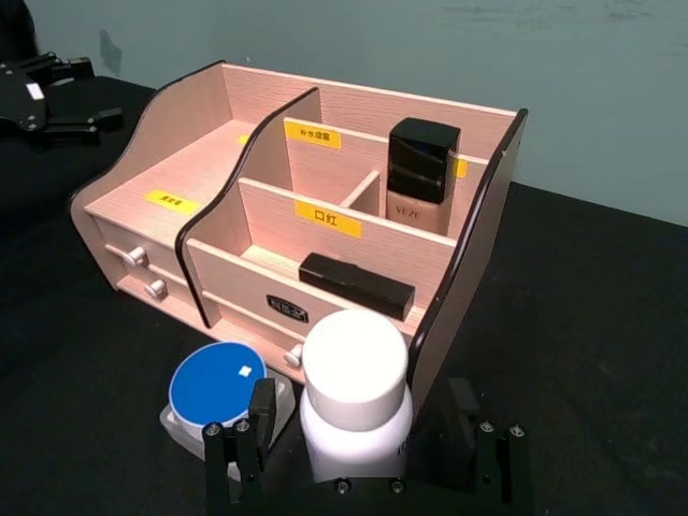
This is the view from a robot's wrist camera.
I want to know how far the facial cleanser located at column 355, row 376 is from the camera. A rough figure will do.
~5 in
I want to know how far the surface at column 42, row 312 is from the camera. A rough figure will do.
~14 in
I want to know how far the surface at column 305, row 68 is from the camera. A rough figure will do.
~21 in
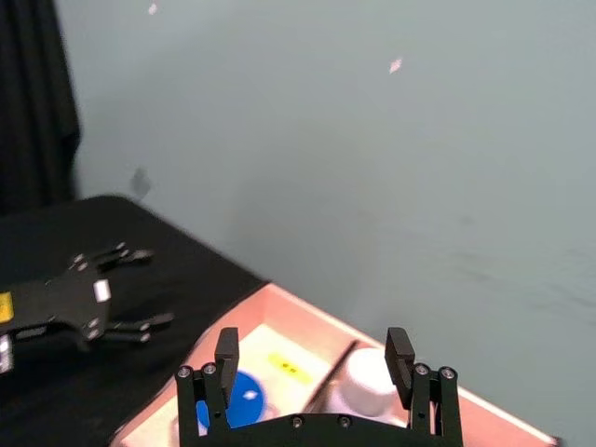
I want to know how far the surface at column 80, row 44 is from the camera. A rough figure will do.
~29 in
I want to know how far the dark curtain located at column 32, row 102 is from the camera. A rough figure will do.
~30 in
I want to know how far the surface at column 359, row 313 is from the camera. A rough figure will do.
~21 in
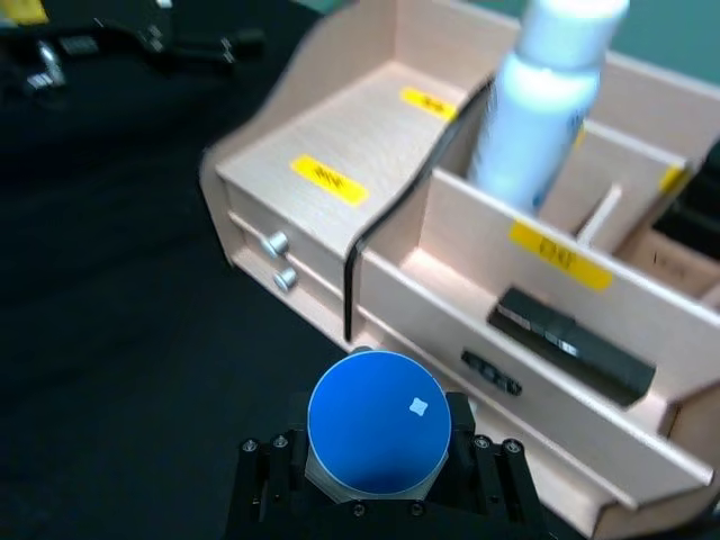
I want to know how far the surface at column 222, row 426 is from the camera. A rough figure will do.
~10 in
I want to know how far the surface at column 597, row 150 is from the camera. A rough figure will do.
~9 in
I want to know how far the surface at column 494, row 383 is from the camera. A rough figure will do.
~8 in
